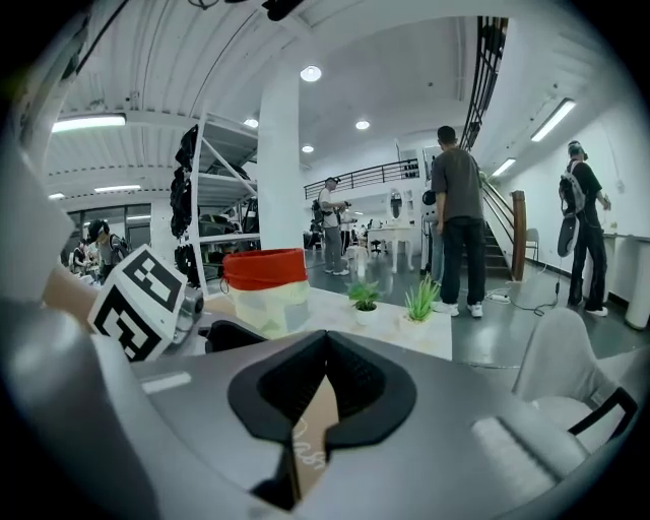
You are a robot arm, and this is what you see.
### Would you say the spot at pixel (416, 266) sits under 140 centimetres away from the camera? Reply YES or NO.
NO

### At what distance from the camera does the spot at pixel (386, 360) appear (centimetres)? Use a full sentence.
The camera sees the spot at pixel (386, 360) at a depth of 6.0 centimetres.

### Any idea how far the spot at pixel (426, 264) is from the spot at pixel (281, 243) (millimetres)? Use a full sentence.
A string stretched from the spot at pixel (426, 264) to the spot at pixel (281, 243) would measure 2166 millimetres.

